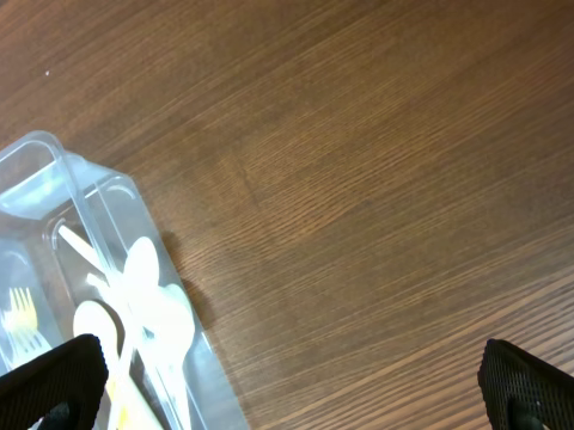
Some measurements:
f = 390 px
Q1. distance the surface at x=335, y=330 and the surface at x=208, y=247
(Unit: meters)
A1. Roughly 0.13 m.

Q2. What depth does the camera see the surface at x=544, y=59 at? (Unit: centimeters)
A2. Roughly 29 cm.

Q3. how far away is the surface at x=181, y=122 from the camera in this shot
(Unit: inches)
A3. Roughly 14 in.

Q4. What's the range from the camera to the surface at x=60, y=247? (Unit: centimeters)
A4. Roughly 37 cm.

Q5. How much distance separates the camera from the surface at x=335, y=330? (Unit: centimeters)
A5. Roughly 31 cm.

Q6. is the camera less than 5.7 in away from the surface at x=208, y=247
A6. No.

